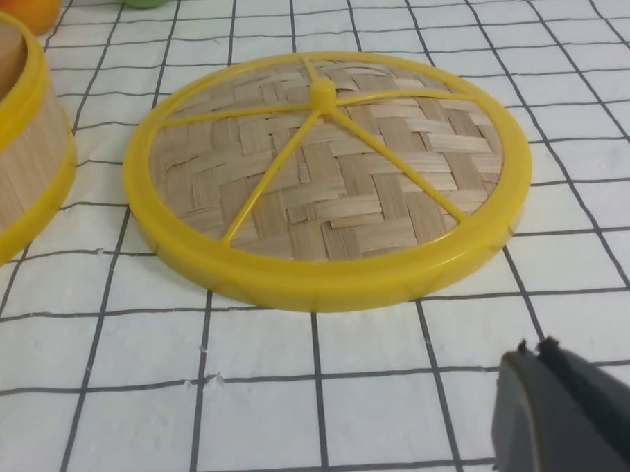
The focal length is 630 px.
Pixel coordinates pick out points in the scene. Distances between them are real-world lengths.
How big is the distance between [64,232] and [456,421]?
0.220m

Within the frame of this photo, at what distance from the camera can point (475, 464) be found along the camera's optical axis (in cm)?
23.3

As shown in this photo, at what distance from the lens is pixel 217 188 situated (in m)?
0.316

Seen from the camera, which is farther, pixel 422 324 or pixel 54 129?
pixel 54 129

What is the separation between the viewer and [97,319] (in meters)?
0.286

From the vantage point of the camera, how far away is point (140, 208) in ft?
1.045

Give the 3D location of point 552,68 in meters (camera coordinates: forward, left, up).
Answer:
(0.443, -0.163, 0.115)

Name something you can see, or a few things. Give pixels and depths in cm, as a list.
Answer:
- lid [328,181]: 30.8 cm

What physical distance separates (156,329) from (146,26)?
326 millimetres

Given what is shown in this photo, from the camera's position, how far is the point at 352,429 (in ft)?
0.799

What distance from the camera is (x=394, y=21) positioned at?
0.508 metres

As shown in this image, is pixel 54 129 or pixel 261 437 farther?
pixel 54 129

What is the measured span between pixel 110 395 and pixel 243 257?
0.082 meters

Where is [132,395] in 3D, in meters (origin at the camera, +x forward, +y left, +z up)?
(0.256, 0.075, -0.066)

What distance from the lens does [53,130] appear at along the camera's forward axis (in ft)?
1.106

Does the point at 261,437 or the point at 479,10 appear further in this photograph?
the point at 479,10

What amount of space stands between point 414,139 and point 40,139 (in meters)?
0.195

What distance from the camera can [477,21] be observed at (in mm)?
502
